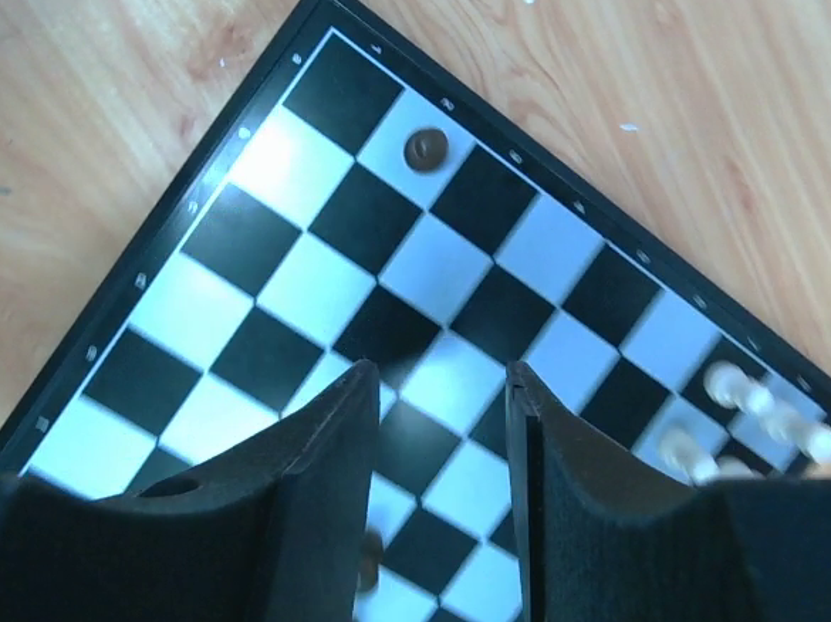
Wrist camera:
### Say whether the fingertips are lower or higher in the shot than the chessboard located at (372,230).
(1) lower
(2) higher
1

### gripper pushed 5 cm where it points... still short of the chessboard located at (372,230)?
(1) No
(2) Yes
2

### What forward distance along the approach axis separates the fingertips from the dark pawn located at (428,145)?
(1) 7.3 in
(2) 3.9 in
2

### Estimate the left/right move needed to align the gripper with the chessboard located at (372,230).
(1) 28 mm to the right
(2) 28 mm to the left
2

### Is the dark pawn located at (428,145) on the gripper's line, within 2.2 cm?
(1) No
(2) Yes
2

